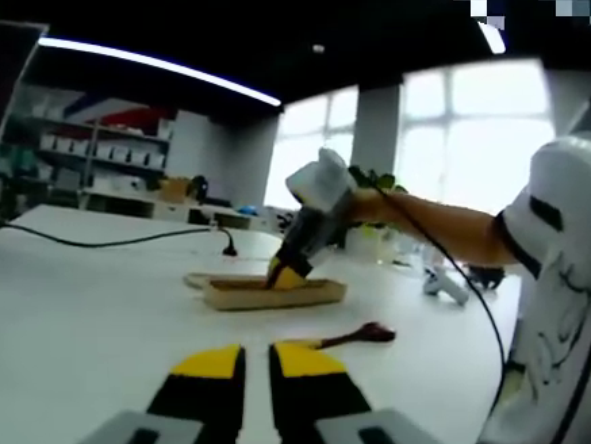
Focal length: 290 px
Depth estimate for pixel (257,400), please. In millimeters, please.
Around 164 mm.
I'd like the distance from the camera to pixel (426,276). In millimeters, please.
Around 884 mm.
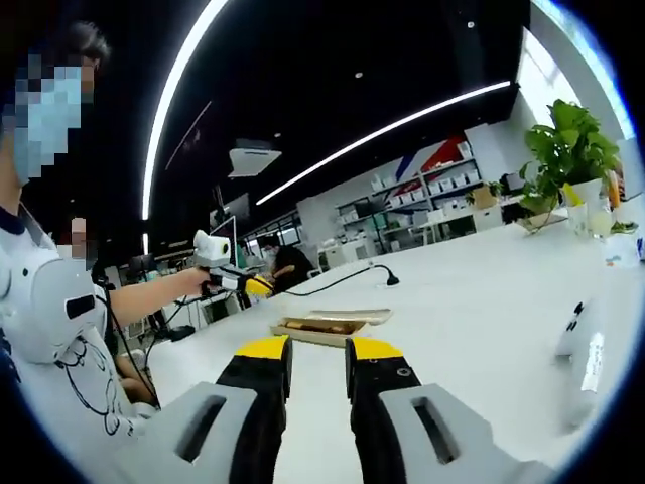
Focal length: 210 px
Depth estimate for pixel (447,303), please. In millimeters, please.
Around 324 mm.
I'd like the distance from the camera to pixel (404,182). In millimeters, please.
Around 4728 mm.
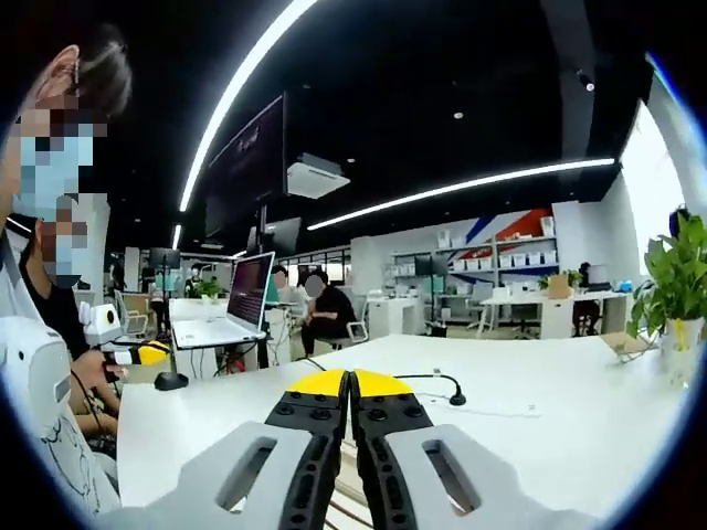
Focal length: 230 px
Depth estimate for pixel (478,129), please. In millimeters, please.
Around 2283 mm.
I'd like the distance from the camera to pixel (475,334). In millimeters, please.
Around 3646 mm.
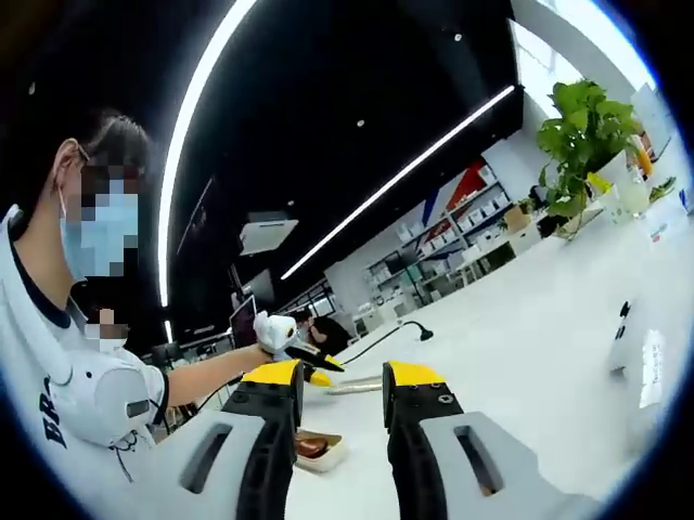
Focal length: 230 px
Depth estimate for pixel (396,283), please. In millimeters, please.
Around 5363 mm.
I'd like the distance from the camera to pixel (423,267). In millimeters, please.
Around 5153 mm.
